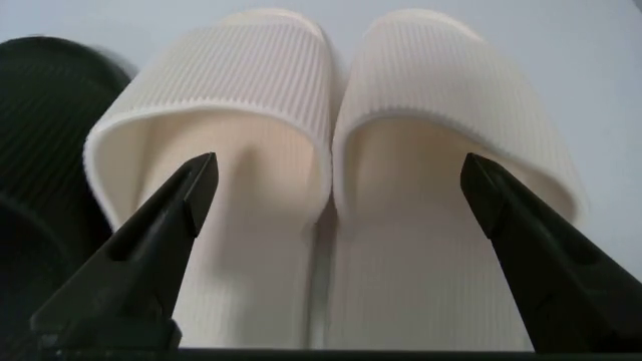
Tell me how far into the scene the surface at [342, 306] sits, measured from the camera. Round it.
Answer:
17 cm
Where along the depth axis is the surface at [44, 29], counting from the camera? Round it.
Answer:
24 cm
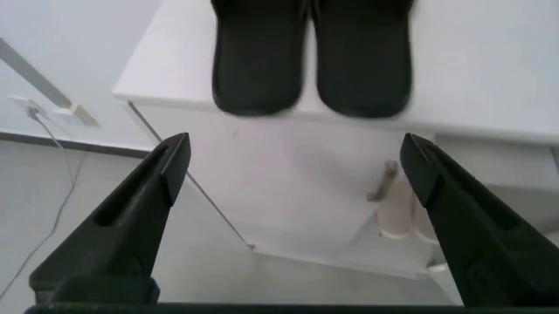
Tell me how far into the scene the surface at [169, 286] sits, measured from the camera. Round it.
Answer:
101 cm
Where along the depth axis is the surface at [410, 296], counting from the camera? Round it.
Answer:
92 cm
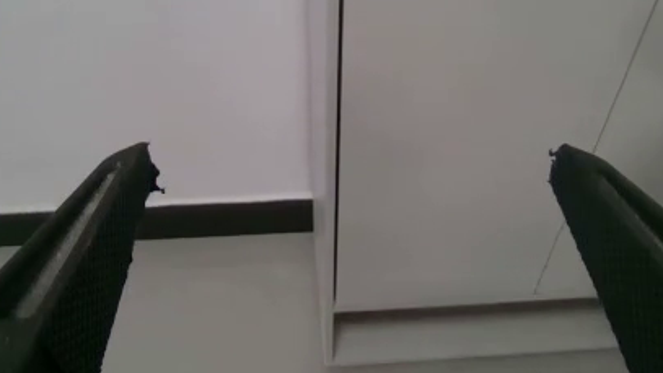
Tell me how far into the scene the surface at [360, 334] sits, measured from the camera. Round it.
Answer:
80 cm
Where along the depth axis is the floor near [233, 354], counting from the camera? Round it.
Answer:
80 cm
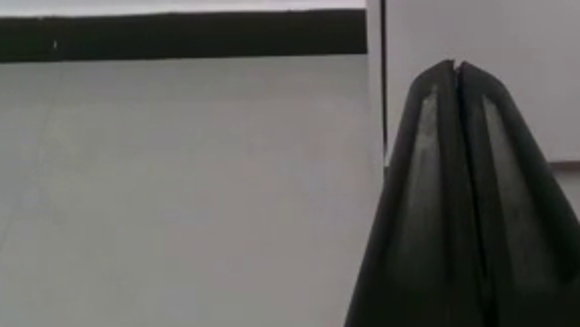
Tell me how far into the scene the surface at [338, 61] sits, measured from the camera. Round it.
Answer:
84 cm
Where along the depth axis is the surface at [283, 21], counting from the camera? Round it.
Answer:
81 cm
